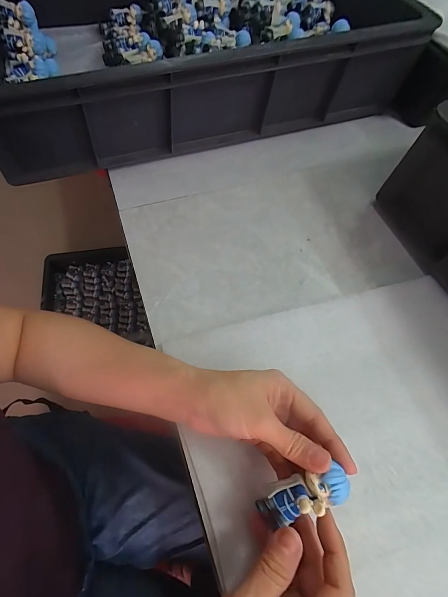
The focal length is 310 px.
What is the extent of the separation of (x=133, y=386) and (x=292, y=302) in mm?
189

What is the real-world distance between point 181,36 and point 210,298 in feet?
1.26

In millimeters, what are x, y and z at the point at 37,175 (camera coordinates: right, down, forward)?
(-245, -161, 369)

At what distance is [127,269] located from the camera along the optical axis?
114.9 cm

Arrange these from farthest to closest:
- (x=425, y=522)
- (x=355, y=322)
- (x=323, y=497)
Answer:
(x=355, y=322) → (x=425, y=522) → (x=323, y=497)

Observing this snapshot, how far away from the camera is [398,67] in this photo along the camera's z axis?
484mm

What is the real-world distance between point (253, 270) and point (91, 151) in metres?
0.26

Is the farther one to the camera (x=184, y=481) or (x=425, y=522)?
(x=184, y=481)

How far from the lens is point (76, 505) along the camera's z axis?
352 millimetres

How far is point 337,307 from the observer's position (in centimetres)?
34.9

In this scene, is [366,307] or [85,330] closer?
[85,330]

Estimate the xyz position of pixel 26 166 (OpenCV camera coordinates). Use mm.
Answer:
(-251, -167, 355)

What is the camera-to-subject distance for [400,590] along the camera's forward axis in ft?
0.83

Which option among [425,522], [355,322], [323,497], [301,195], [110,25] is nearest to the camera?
[323,497]

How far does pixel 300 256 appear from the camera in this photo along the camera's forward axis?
387 millimetres

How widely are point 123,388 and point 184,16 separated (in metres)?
0.59

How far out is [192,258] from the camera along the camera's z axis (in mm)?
366

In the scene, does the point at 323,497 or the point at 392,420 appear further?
the point at 392,420

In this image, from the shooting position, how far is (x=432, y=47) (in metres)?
0.46

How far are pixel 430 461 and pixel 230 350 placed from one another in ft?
0.62

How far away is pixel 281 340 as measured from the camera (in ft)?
1.06

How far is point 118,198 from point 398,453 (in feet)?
1.33

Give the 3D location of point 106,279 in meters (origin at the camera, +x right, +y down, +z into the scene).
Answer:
(-0.447, -0.074, 1.108)
